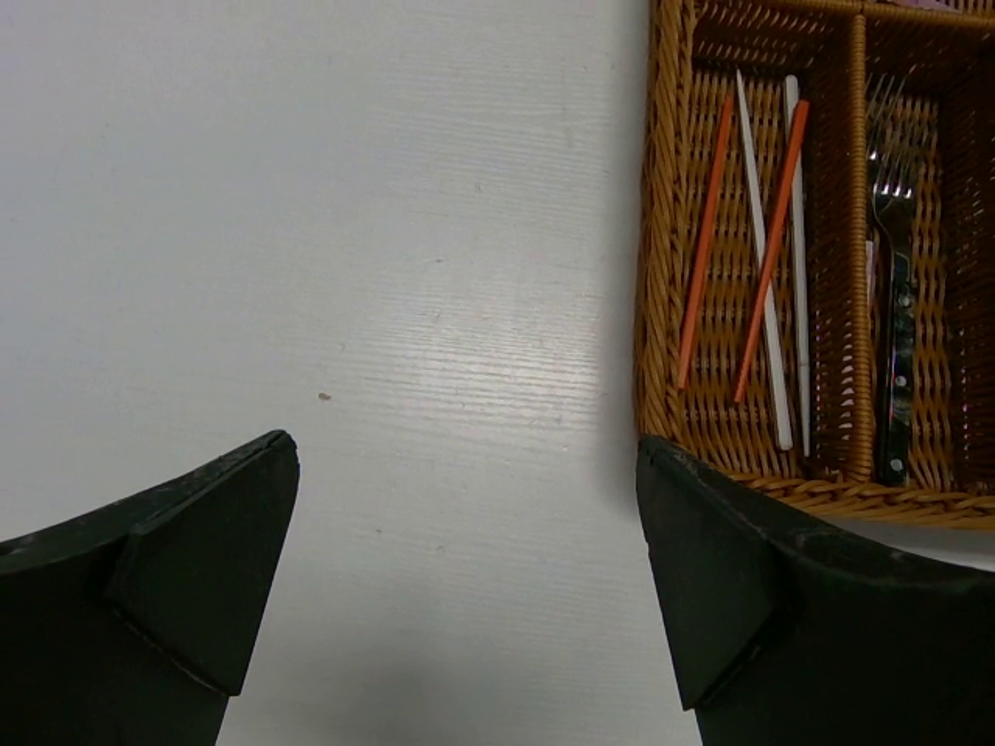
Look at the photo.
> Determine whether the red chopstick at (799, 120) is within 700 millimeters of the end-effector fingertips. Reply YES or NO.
YES.
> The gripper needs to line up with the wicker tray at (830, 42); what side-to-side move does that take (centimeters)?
19.9 centimeters to the right.
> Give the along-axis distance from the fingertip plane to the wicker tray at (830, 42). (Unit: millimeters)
285 millimeters.
